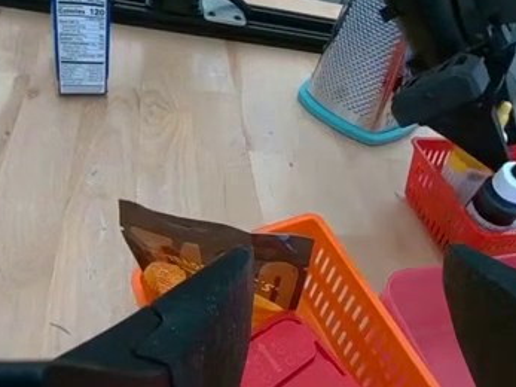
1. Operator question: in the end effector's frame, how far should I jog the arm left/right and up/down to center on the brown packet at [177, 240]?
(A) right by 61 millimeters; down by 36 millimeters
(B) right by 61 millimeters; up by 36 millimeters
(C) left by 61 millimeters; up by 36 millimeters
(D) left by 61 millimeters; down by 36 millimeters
D
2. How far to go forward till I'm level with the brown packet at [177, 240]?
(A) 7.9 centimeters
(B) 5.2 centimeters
A
